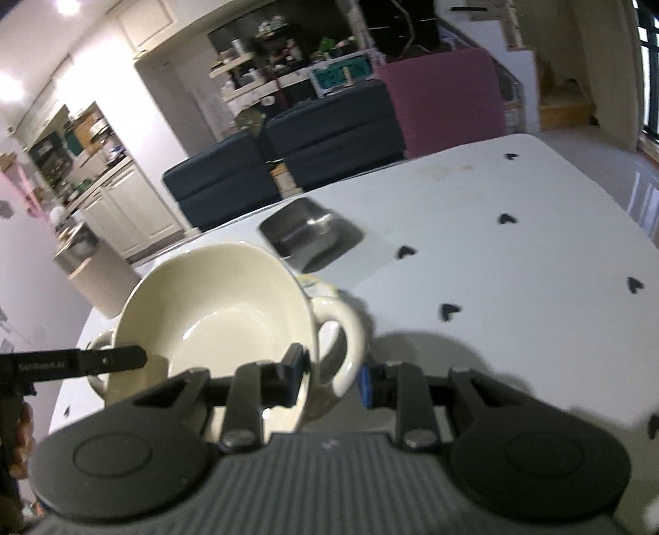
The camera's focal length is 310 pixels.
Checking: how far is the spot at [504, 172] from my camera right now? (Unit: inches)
17.8 inches
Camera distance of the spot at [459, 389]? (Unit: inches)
3.0 inches
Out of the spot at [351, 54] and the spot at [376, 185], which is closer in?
The spot at [376, 185]
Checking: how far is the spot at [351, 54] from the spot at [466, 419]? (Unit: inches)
80.1 inches
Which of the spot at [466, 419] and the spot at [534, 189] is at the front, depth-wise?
The spot at [466, 419]
